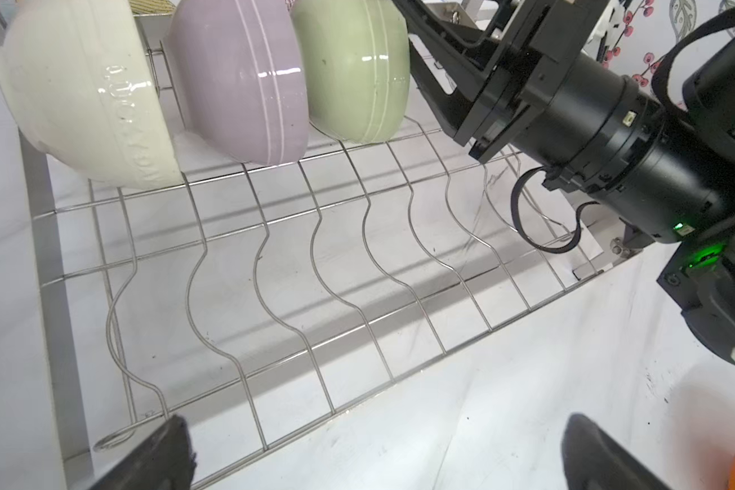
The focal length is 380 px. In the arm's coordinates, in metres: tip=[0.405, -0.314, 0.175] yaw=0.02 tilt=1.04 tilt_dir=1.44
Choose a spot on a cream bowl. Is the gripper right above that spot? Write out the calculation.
Cream bowl: pixel (70, 61)
Spot straight below the gripper: (305, 463)
Gap right in the picture ≈ -0.130 m
Gap up in the picture ≈ 0.142 m
Picture right, in the arm's axes = (cos(yaw), sin(yaw)) = (cos(0.02), sin(0.02)) = (1.000, 0.020)
Picture up, in the arm's axes = (-sin(yaw), cos(yaw)) = (-0.020, 1.000)
Move = gap right × picture right + gap up × picture up = -0.130 × (1.000, 0.020) + 0.142 × (-0.020, 1.000) = (-0.133, 0.139) m
New position = tip + move = (0.405, -0.314) + (-0.133, 0.139) = (0.272, -0.175) m
Distance to move = √((-0.133)² + 0.139²) = 0.192 m
Lined up (within 0.02 m)? 0.192 ≥ 0.02, so no
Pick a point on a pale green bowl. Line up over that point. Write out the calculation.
Pale green bowl: pixel (348, 22)
Spot straight below the gripper: (305, 463)
Gap right in the picture ≈ -0.008 m, after correcting for the viewing angle (in raw pixels, the point is right of the landing spot)
Gap up in the picture ≈ 0.212 m
Picture right, in the arm's axes = (cos(yaw), sin(yaw)) = (cos(0.02), sin(0.02)) = (1.000, 0.020)
Picture up, in the arm's axes = (-sin(yaw), cos(yaw)) = (-0.020, 1.000)
Move = gap right × picture right + gap up × picture up = -0.008 × (1.000, 0.020) + 0.212 × (-0.020, 1.000) = (-0.012, 0.212) m
New position = tip + move = (0.405, -0.314) + (-0.012, 0.212) = (0.393, -0.102) m
Distance to move = √((-0.012)² + 0.212²) = 0.212 m
Lined up before the move (within 0.02 m)? 0.212 ≥ 0.02, so no
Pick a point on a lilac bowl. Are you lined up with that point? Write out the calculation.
Lilac bowl: pixel (228, 43)
Spot straight below the gripper: (305, 463)
Gap right in the picture ≈ -0.070 m
Gap up in the picture ≈ 0.173 m
Picture right, in the arm's axes = (cos(yaw), sin(yaw)) = (cos(0.02), sin(0.02)) = (1.000, 0.020)
Picture up, in the arm's axes = (-sin(yaw), cos(yaw)) = (-0.020, 1.000)
Move = gap right × picture right + gap up × picture up = -0.070 × (1.000, 0.020) + 0.173 × (-0.020, 1.000) = (-0.073, 0.172) m
New position = tip + move = (0.405, -0.314) + (-0.073, 0.172) = (0.332, -0.142) m
Distance to move = √((-0.073)² + 0.172²) = 0.187 m
Lined up (within 0.02 m)? 0.187 ≥ 0.02, so no
